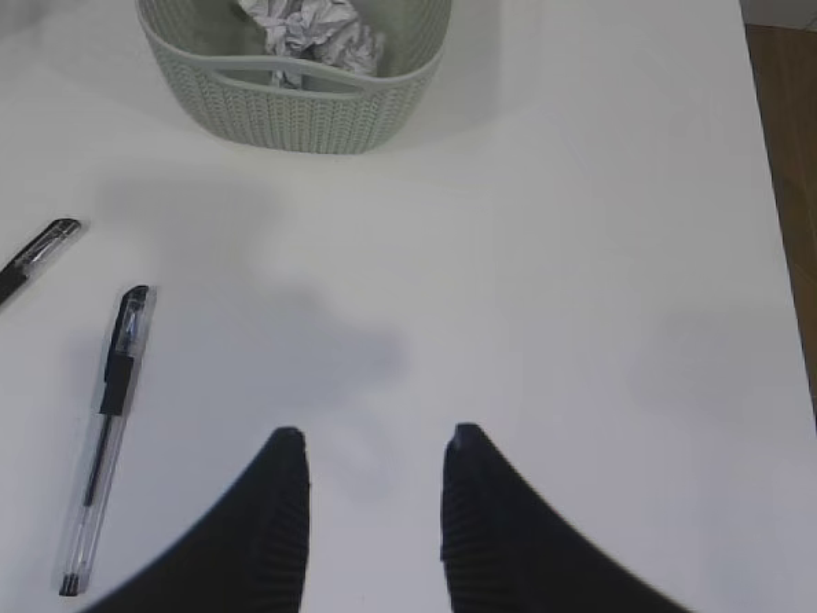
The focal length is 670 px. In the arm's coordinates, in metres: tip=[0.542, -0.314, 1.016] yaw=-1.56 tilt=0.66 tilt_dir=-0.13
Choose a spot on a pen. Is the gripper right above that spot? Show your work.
Pen: at (105, 433)
Spot straight below the gripper: (315, 456)
Offset right in the image ≈ -0.103 m
Offset up in the image ≈ 0.012 m
Image right, in the arm's axes = (cos(yaw), sin(yaw)) = (cos(-1.56), sin(-1.56)) = (0.011, -1.000)
Image up, in the arm's axes = (-sin(yaw), cos(yaw)) = (1.000, 0.011)
Move = offset right * image right + offset up * image up = -0.103 * (0.011, -1.000) + 0.012 * (1.000, 0.011) = (0.011, 0.103) m
Goal = tip + move = (0.542, -0.314) + (0.011, 0.103) = (0.553, -0.211) m
Distance to move = sqrt(0.011^2 + 0.103^2) = 0.104 m
Lined up (within 0.02 m)? 0.104 >= 0.02, so no
